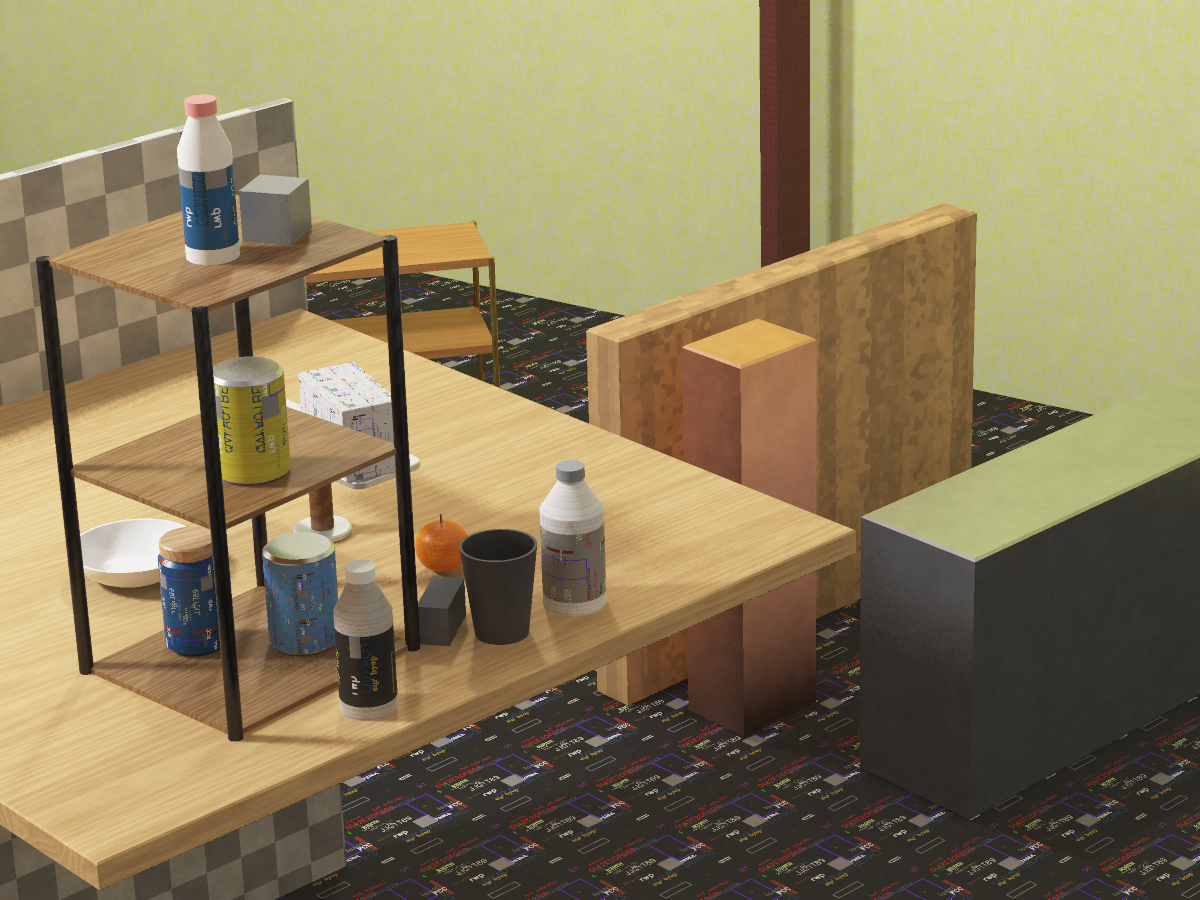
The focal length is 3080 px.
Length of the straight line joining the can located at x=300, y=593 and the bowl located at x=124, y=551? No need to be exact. 35 cm
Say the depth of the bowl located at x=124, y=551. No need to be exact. 340 cm
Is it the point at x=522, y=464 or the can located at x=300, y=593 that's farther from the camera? the point at x=522, y=464
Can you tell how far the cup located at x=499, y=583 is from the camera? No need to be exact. 314 cm
